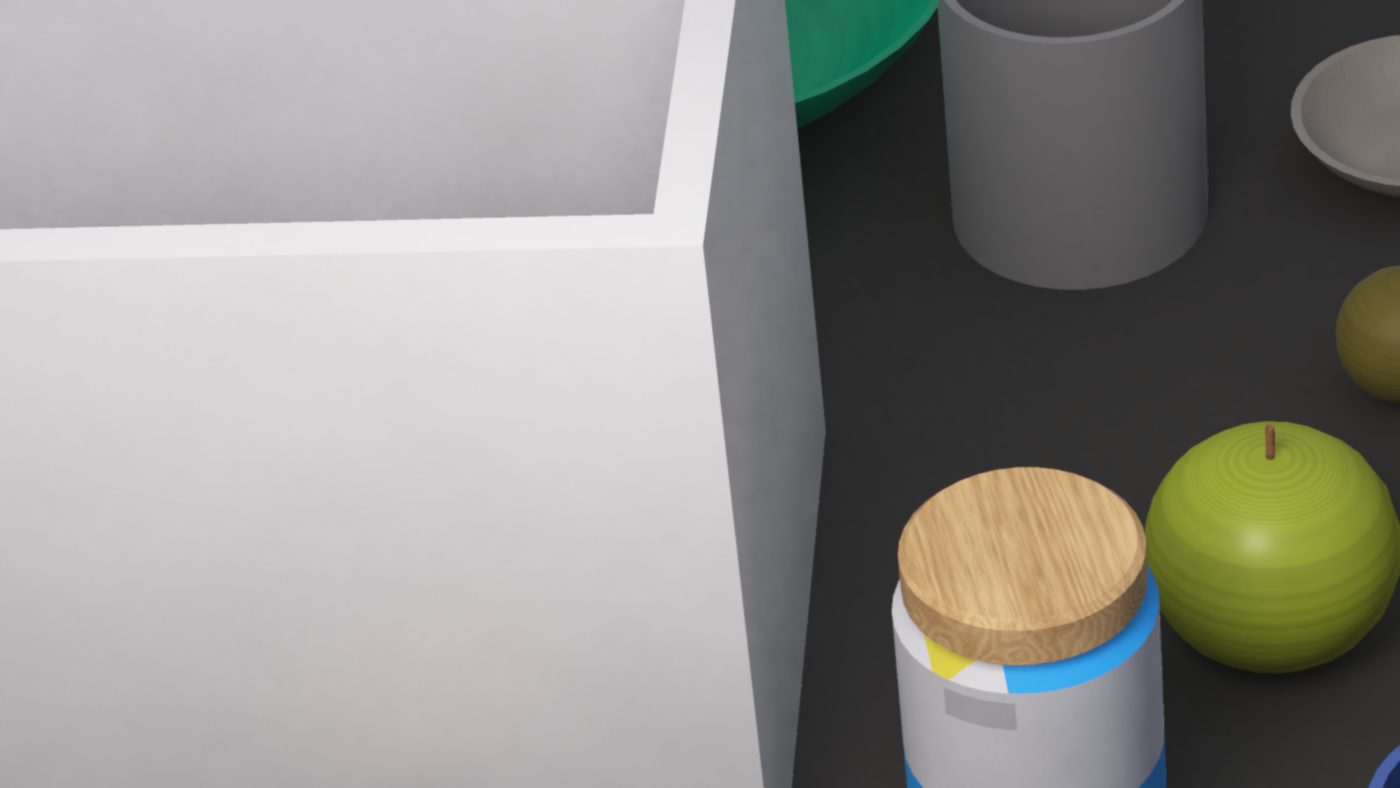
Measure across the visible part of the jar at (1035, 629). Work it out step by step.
Actual size ~ 6.5 cm
Edges: (894, 635), (1159, 625)
Apparent size = sqrt((1159 - 894)**2 + (635 - 625)**2) = 265 px
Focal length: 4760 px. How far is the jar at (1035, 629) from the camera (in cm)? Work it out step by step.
Distance from the camera = focal length * actual size / apparent size = 4760 * 6.5 / 265 = 116.8 cm
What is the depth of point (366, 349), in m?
1.118
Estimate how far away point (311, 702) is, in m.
1.192
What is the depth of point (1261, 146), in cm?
147.1
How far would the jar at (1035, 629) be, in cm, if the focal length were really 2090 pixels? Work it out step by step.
Distance from the camera = focal length * actual size / apparent size = 2090 * 6.5 / 265 = 51.3 cm
